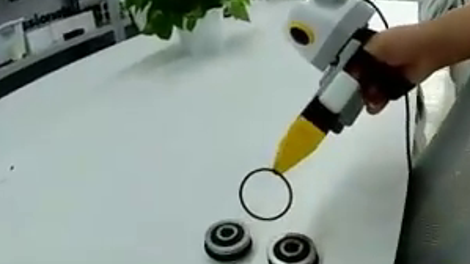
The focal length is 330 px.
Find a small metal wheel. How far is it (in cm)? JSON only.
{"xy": [293, 258], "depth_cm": 25.7}
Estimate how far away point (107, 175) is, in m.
0.411
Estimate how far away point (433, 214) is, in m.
0.300
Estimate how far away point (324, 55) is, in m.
0.318
